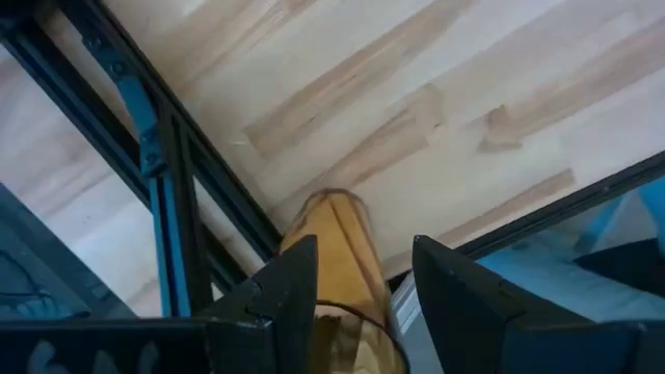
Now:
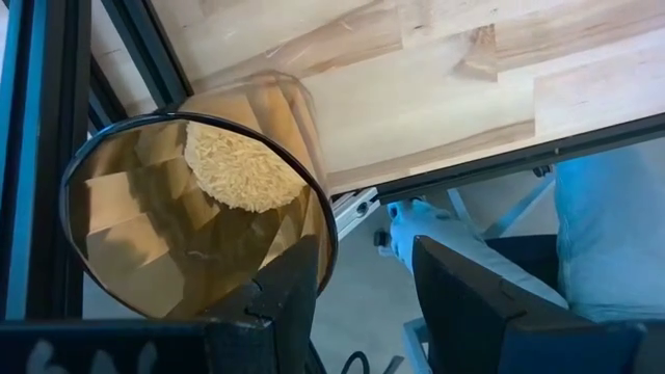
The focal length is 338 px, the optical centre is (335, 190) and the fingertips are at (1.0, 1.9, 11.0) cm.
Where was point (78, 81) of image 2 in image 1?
[199, 250]
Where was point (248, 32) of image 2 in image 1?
[301, 166]
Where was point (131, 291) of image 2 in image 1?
out of view
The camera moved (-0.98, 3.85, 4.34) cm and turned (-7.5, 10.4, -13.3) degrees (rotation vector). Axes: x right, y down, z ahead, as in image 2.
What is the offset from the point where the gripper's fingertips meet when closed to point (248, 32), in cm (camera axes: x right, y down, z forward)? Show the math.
Match in image 1: (301, 166)
Lens distortion: small
Corrected for the turn = (301, 166) rotated by (7.5, -10.4, 13.3) degrees = (249, 105)
Disparity in y = 105 - 32 = 73 px
Pixels from centre = 105 - 190 = -85 px
Depth = (focal length × move down - pixels from centre × move ahead) / disparity = (338 × 3.85 - (-85) × 4.34) / 73 = (1301.3 - (-368.9)) / 73 = 1670.2 / 73 = 22.9 cm
Right of the camera = (x - centre x) × depth / focal length = (248 - 335) × 22.9 / 338 = -5.9 cm
Down from the camera = (y - centre y) × depth / focal length = (32 - 190) × 22.9 / 338 = -10.7 cm
Offset = (right, down, depth) - fingertips = (-5.9, -10.7, 22.9) - (1.0, 1.9, 11.0) = (-6.9, -12.6, 11.9) cm
Between the fingers? no
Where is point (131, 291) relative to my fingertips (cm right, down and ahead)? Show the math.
Match in image 1: out of view, so can't triangulate
Depth by eye ≈ 12.9 cm
Right of the camera = (x - centre x) × depth / focal length = (131 - 335) × 12.9 / 338 = -7.8 cm
Down from the camera = (y - centre y) × depth / focal length = (291 - 190) × 12.9 / 338 = 3.9 cm
Offset = (right, down, depth) - fingertips = (-7.8, 3.9, 12.9) - (1.0, 1.9, 11.0) = (-8.8, 2.0, 1.9) cm
Between the fingers? no
